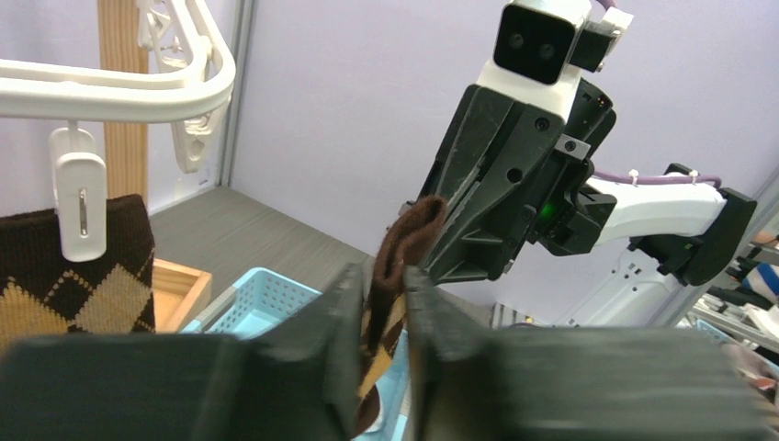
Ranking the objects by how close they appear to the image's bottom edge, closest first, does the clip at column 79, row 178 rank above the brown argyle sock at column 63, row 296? no
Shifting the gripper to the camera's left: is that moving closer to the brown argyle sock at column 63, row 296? yes
